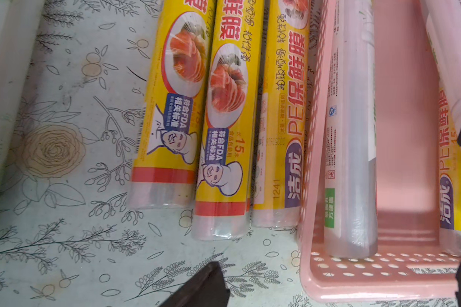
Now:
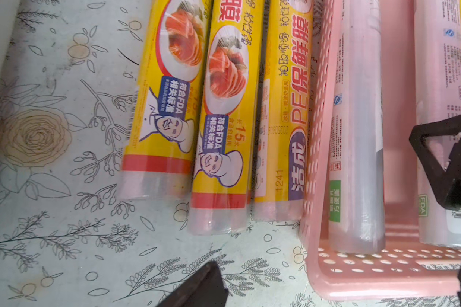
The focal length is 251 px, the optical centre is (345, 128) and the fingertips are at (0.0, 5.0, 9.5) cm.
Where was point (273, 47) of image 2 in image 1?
[271, 63]
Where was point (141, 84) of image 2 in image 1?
[148, 101]
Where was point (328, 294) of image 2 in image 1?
[319, 296]
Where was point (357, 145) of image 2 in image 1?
[351, 155]
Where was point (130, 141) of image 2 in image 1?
[139, 154]
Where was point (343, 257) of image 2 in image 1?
[336, 261]
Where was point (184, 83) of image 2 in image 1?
[187, 99]
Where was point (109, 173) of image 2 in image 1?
[119, 182]
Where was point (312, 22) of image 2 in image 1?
[308, 36]
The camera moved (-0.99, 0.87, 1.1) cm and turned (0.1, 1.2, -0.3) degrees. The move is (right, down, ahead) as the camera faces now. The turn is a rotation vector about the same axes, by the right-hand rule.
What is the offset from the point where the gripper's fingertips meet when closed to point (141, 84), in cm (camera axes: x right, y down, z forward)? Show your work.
Same point in image 1: (148, 101)
Lens distortion: small, but non-square pixels can throw off triangulation
Depth: about 17.0 cm
Right of the camera: about -13.9 cm
Down from the camera: about -2.8 cm
Offset = (right, down, depth) - fingertips = (-13.9, -2.8, 17.0) - (0.0, 5.0, 9.5) = (-13.9, -7.8, 7.5) cm
Is that point where the fingertips would close? no
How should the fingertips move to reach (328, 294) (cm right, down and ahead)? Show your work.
Same point in image 1: (319, 296)
Lens distortion: small, but non-square pixels can throw off triangulation
Depth: about 14.1 cm
Right of the camera: about -0.9 cm
Down from the camera: about 8.8 cm
Offset = (right, down, depth) - fingertips = (-0.9, 8.8, 14.1) - (0.0, 5.0, 9.5) = (-0.9, 3.8, 4.6) cm
Is that point where the fingertips would close? no
